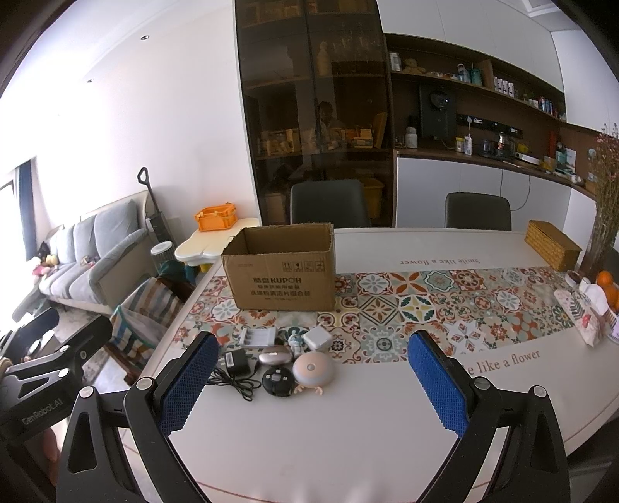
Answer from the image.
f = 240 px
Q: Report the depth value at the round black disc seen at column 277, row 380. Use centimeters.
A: 36.1 cm
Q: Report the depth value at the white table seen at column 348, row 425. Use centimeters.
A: 30.4 cm
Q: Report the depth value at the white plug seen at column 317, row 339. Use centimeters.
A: 43.1 cm
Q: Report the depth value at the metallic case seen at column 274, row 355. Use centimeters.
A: 40.1 cm
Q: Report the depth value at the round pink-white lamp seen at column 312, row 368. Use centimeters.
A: 37.1 cm
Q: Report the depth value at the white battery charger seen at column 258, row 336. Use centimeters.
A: 47.5 cm
